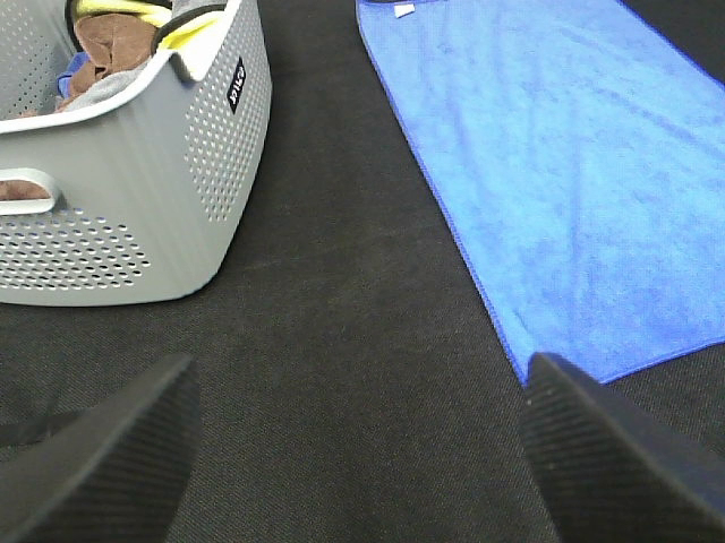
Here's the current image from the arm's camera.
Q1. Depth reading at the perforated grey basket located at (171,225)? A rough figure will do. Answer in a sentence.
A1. I'd say 0.37 meters.

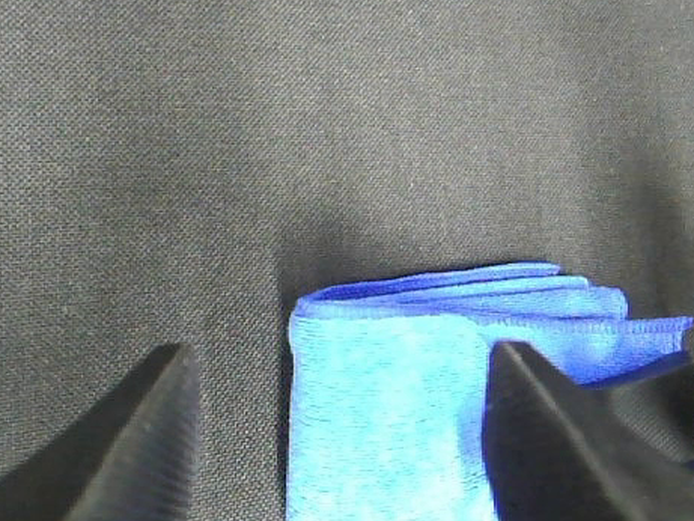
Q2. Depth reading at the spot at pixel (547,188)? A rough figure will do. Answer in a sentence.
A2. I'd say 0.34 meters.

